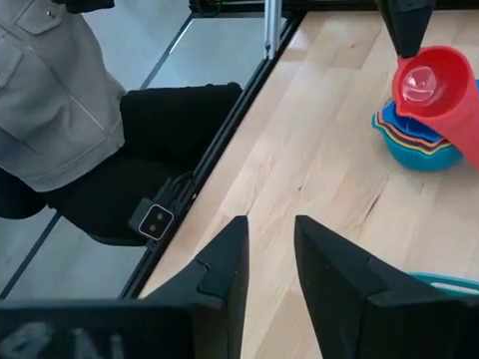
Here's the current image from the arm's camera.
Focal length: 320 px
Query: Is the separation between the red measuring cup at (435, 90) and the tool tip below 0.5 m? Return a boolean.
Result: True
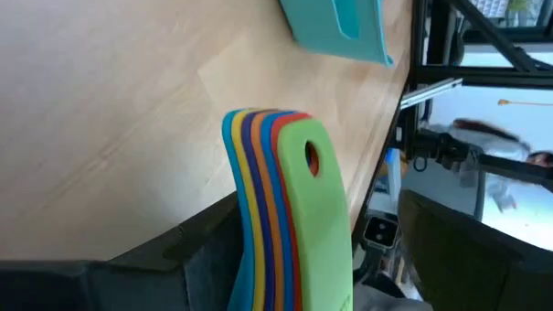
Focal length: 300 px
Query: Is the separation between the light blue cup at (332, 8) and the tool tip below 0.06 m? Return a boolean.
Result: False
